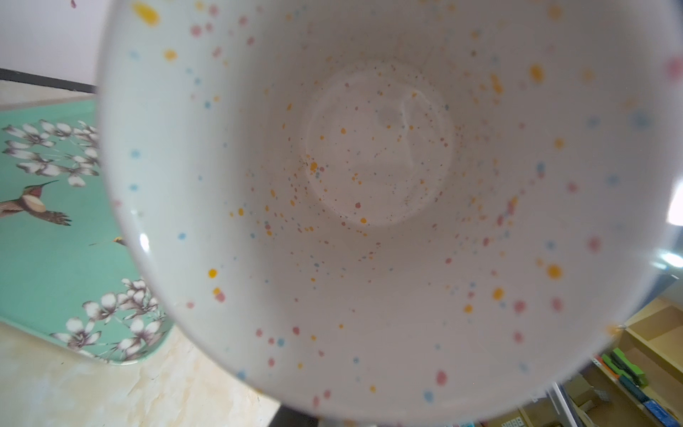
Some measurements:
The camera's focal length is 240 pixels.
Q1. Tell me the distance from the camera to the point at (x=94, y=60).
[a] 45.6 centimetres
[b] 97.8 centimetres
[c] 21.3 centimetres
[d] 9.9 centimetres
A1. [a] 45.6 centimetres

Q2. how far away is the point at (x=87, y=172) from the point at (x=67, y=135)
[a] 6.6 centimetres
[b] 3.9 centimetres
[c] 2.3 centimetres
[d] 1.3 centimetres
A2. [a] 6.6 centimetres

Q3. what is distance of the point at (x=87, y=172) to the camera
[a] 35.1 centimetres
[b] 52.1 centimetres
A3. [a] 35.1 centimetres

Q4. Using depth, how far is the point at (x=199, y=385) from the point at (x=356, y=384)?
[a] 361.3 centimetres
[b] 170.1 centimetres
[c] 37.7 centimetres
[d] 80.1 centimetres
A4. [c] 37.7 centimetres

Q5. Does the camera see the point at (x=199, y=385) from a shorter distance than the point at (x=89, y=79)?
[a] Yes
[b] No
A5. [a] Yes

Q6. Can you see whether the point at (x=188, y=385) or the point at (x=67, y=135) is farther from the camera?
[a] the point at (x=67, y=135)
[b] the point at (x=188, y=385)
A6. [a] the point at (x=67, y=135)

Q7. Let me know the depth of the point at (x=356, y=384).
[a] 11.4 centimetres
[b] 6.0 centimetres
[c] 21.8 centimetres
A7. [b] 6.0 centimetres

